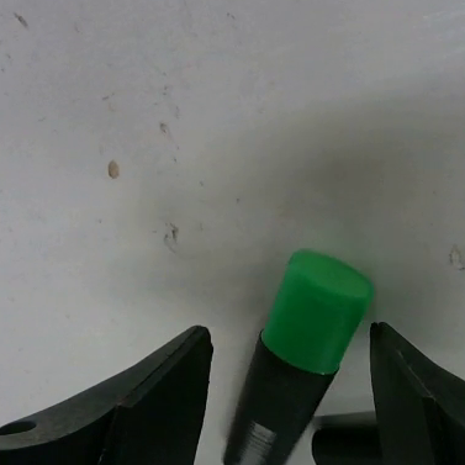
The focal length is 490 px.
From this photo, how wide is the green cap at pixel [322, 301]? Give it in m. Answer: I'd say 0.024 m.
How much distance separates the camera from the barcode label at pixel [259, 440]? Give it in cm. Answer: Looks like 16.1 cm.
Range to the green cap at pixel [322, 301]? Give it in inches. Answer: Estimated at 5.2 in.
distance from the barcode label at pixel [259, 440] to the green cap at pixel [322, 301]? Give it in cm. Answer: 6.0 cm
